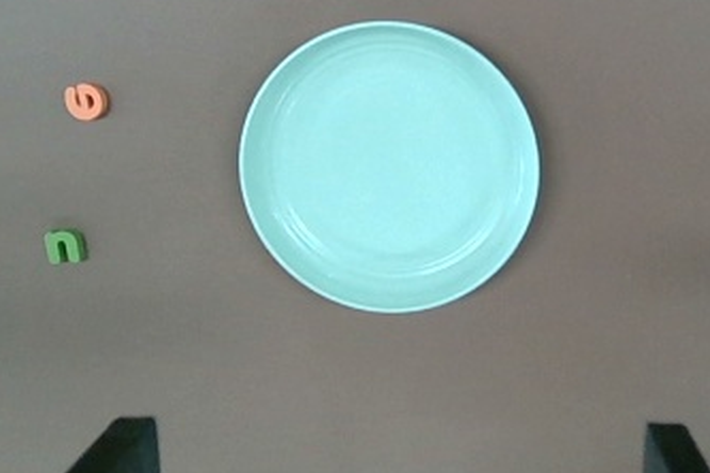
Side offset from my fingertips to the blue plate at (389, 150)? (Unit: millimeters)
36 left
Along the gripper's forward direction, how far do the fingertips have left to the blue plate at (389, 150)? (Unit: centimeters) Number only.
40.0
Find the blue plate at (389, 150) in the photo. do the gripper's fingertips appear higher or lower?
lower
